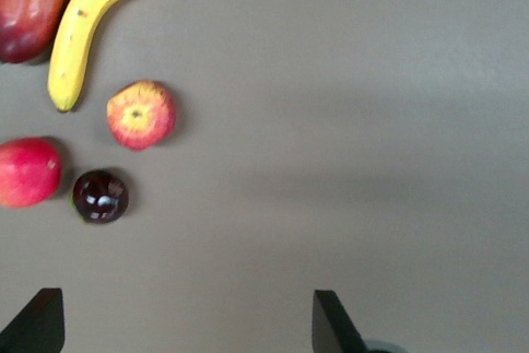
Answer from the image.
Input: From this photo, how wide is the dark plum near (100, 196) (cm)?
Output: 5.8
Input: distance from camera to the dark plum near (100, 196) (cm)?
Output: 44.6
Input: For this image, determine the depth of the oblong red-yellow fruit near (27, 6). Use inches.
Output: 16.2
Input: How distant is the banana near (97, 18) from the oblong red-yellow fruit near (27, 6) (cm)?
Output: 6.7
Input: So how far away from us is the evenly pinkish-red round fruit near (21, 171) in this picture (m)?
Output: 0.429
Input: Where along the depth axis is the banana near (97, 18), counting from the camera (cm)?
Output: 43.4
